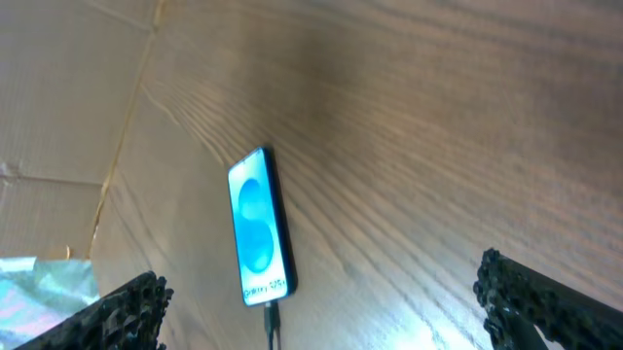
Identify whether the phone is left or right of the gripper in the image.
left

